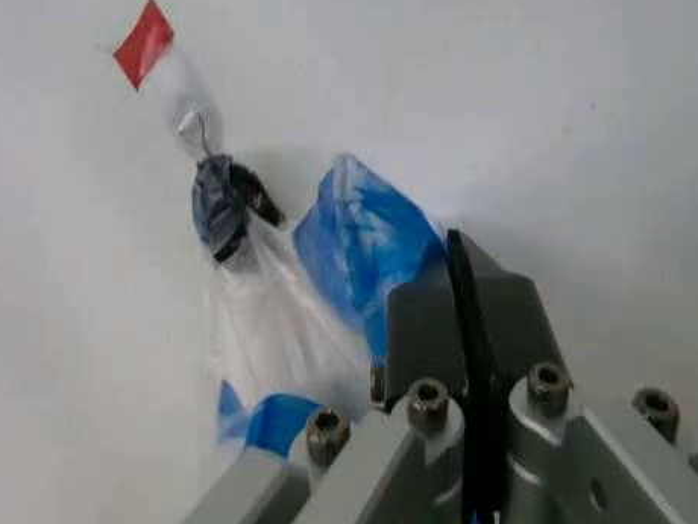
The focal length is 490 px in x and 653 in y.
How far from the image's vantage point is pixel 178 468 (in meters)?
0.492

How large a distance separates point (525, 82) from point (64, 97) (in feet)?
1.149

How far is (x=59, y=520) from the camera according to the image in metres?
0.576

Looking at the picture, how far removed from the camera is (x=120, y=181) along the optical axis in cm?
41.4

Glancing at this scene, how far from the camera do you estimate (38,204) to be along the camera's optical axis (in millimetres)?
447

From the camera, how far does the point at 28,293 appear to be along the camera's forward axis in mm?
484

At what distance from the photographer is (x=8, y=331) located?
0.508 m

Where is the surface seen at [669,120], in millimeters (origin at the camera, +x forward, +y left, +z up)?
(281, -196, 65)

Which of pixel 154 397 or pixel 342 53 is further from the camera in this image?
pixel 154 397

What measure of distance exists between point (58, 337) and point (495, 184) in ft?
1.365

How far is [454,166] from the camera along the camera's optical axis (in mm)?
327

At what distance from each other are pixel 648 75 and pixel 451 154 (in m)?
0.125

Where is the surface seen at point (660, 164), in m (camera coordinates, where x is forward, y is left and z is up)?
(0.289, -0.195, 0.046)

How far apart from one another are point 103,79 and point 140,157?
49 millimetres

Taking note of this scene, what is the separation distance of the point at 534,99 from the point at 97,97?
32.5 centimetres

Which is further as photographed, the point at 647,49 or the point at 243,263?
the point at 243,263

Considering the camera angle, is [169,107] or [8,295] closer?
[169,107]

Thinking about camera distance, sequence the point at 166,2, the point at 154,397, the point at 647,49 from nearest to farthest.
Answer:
the point at 647,49 → the point at 166,2 → the point at 154,397

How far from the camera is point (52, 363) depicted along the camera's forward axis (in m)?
0.503

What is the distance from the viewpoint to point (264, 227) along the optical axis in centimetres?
36.2

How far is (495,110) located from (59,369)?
445 millimetres

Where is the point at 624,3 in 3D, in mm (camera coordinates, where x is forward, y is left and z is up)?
(273, -162, 114)

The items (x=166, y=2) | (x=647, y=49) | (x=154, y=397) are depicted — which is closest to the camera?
(x=647, y=49)
